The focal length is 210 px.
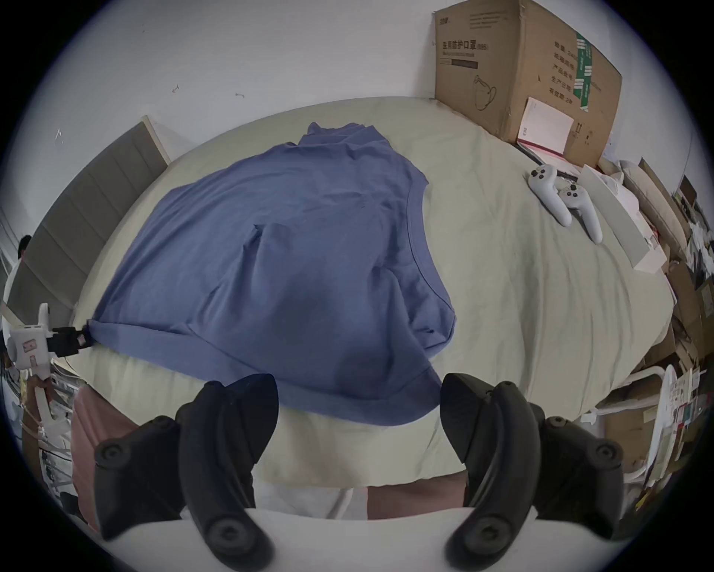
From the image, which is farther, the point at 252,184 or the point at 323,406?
the point at 252,184

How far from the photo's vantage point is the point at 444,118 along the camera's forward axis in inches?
18.79

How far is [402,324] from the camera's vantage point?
16.4cm

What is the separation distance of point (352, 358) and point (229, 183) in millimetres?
423

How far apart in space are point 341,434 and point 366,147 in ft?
1.271

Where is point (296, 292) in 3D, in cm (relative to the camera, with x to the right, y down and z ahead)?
(-5.6, 0.6, 19.3)

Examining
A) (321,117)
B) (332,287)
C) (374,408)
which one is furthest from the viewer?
(321,117)

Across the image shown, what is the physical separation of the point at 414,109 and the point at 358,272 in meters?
0.704

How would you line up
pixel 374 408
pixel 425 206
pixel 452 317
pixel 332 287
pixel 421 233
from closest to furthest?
1. pixel 374 408
2. pixel 452 317
3. pixel 332 287
4. pixel 421 233
5. pixel 425 206

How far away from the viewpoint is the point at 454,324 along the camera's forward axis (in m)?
0.165

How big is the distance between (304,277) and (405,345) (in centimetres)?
11.3

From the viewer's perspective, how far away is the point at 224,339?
17.6cm

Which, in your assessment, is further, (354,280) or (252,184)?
(252,184)

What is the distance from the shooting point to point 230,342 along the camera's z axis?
17.5cm

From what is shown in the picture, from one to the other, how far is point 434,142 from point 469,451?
1.604ft

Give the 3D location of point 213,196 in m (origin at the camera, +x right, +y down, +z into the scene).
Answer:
(-0.288, -0.181, 0.337)

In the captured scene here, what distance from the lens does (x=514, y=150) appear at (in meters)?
0.361

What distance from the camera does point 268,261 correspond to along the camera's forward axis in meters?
0.209

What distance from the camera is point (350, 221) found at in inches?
9.22

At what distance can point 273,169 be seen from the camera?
0.338 metres

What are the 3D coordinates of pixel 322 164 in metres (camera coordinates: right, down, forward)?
(-0.057, -0.202, 0.312)

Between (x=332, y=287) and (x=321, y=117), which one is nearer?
(x=332, y=287)

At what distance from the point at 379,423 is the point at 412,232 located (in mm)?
187
